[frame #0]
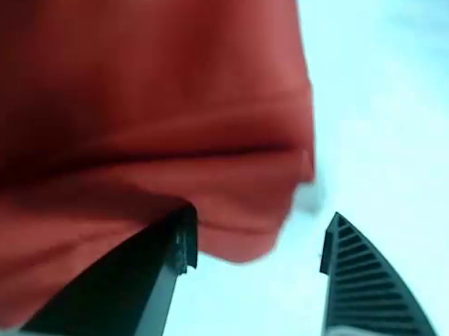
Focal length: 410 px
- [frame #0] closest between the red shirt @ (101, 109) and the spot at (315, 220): red shirt @ (101, 109)
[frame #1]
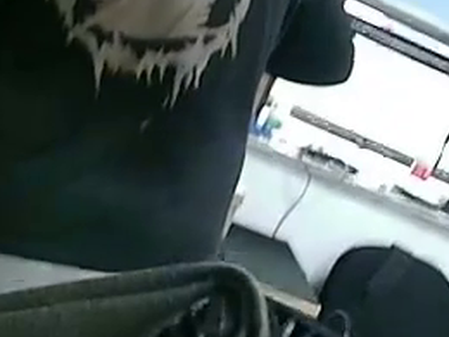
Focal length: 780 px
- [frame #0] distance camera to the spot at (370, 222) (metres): 0.129
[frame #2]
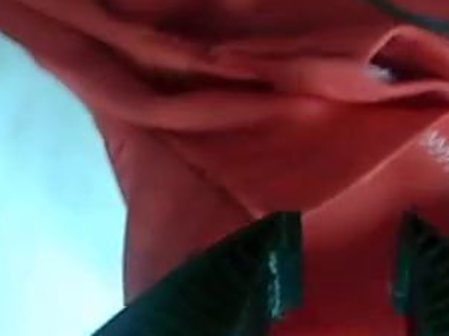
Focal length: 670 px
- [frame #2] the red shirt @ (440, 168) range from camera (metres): 0.138
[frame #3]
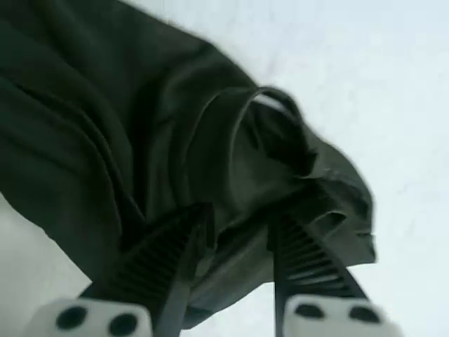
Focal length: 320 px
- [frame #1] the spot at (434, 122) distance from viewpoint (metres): 2.265
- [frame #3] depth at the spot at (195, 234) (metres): 0.115
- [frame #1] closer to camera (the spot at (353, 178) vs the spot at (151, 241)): spot at (151, 241)
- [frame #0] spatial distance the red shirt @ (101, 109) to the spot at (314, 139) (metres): 0.054
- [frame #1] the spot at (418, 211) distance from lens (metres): 2.275
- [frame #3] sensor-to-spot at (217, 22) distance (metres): 0.168
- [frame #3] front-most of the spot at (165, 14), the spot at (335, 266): spot at (335, 266)
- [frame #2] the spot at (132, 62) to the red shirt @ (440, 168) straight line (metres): 0.069
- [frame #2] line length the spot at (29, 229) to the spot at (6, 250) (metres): 0.010
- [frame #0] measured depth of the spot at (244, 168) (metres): 0.109
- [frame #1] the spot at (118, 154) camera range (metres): 0.804
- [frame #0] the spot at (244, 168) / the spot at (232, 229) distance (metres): 0.030
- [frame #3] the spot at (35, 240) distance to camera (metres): 0.162
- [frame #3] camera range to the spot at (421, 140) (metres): 0.185
